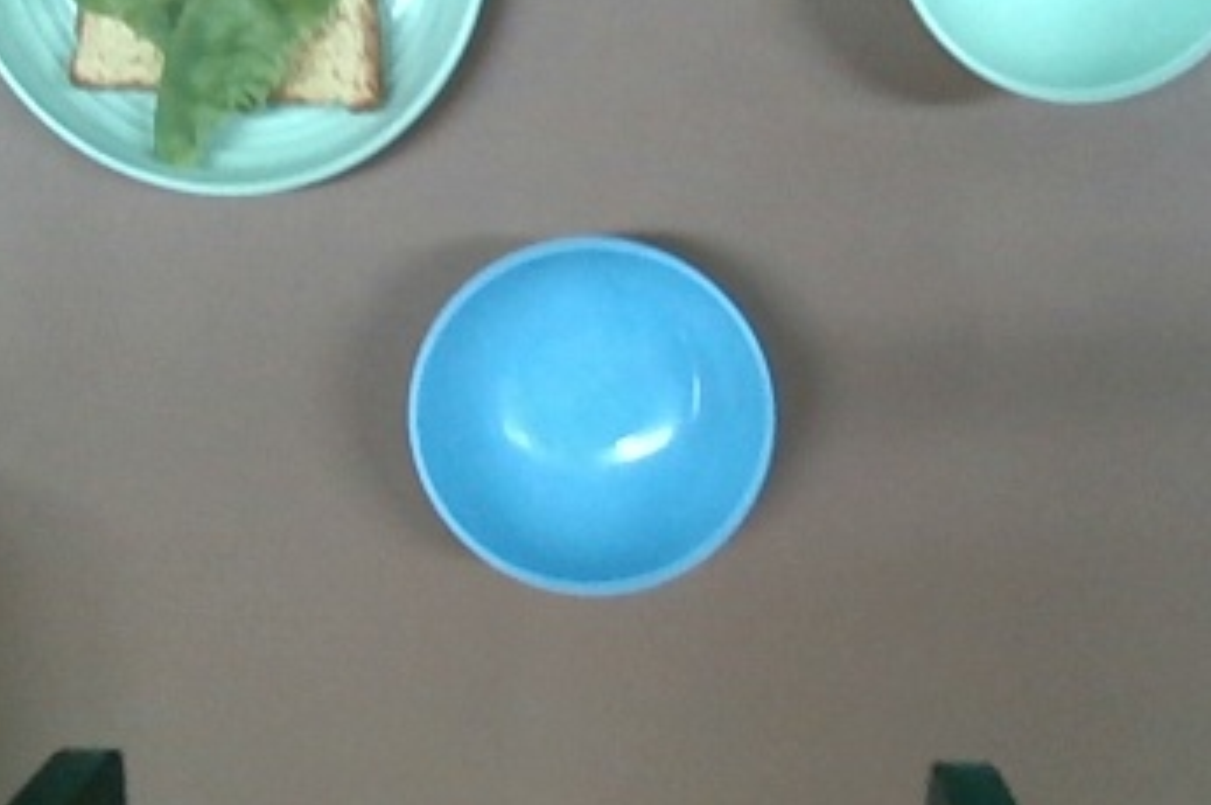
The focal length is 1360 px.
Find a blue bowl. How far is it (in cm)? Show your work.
Position in the image: (589, 393)
Opposite edges: (411, 416), (775, 416)
Size in the image = 775 - 411 = 364 px
Physical size: about 13.6 cm
Distance = focal length * physical size / size in the image = 1360 * 13.6 / 364 = 50.8 cm
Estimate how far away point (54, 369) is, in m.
0.550
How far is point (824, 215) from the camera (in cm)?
54.0
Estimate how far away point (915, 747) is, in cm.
58.7
